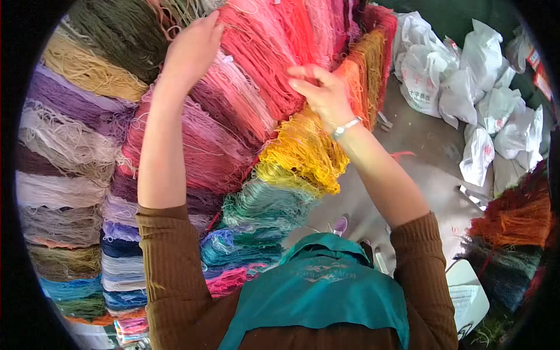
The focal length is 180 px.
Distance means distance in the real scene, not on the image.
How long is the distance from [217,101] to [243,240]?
1.286ft

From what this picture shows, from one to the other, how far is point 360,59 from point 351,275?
0.529 meters

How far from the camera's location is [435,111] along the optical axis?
1.023 meters

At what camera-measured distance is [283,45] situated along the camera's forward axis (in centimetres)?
29.6

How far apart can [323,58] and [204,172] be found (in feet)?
1.466

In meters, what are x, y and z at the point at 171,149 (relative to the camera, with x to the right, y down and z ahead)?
(-0.158, -0.028, 0.201)

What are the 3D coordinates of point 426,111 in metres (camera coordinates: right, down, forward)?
(1.105, -0.484, 1.082)

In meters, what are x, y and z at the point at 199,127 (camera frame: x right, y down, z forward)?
(-0.178, -0.085, 0.313)

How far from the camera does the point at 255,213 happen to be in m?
0.458

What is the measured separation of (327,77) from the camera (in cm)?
25.5

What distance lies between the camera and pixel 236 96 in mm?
325

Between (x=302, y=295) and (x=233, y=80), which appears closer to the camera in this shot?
(x=302, y=295)

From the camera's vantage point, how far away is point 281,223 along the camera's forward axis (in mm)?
613

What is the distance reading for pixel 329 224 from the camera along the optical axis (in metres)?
1.308

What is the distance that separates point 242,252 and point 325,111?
0.502 m

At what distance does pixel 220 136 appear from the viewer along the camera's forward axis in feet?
1.238

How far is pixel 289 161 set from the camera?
0.433 metres

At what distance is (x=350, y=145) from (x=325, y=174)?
32.0 cm

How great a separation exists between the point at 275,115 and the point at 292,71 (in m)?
0.166
